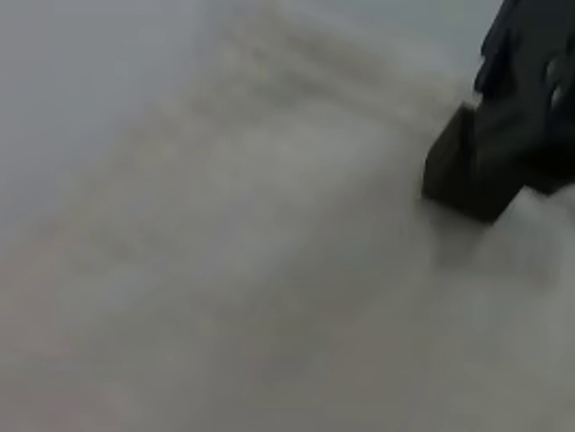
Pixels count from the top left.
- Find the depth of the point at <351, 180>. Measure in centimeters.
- roughly 29.1 centimeters
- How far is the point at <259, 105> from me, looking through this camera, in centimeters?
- roughly 30.9 centimeters
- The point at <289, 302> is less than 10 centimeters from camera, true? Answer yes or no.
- no
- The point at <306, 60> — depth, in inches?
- roughly 12.5 inches
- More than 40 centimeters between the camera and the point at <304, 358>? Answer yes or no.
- no
